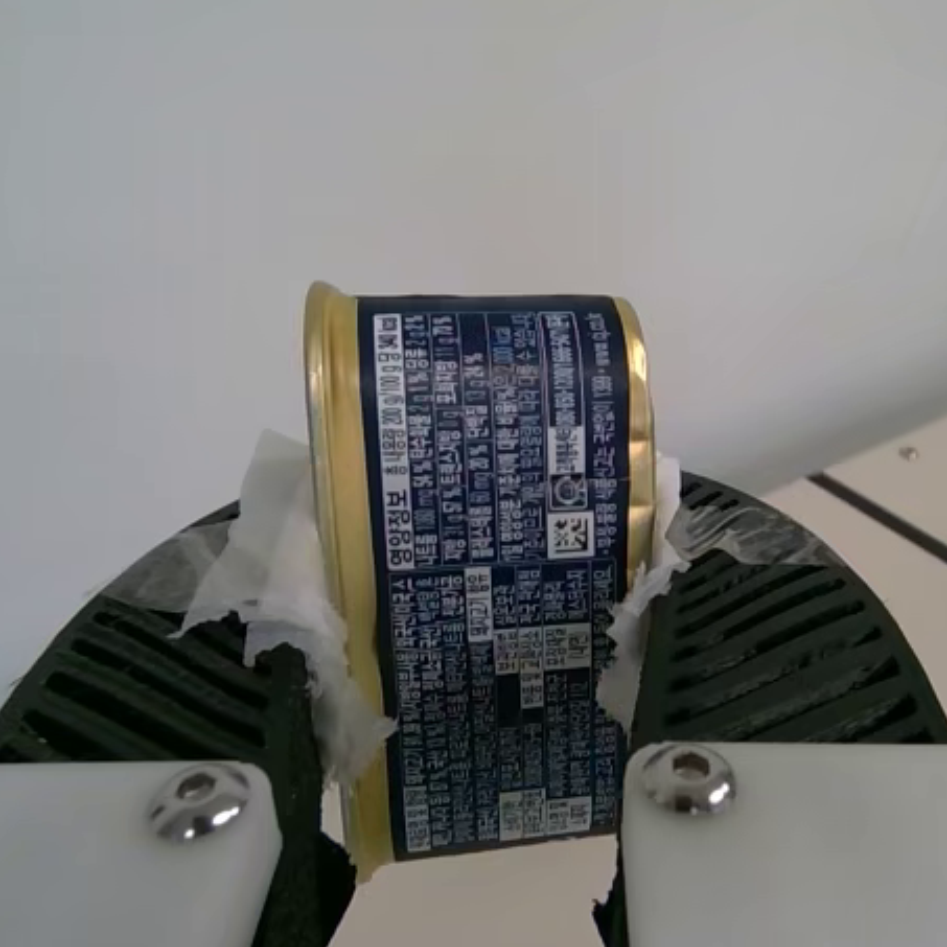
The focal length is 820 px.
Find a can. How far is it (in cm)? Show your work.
Location: (504, 569)
Edges: (468, 298), (520, 843)
Apparent span = √((520 - 468)² + (843 - 298)²) = 547 px
Actual span ≈ 7.7 cm
Depth = focal length · actual span / apparent span = 820 · 7.7 / 547 = 11.5 cm
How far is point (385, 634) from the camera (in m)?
0.106
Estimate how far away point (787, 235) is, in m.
0.483
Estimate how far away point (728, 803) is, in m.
0.066
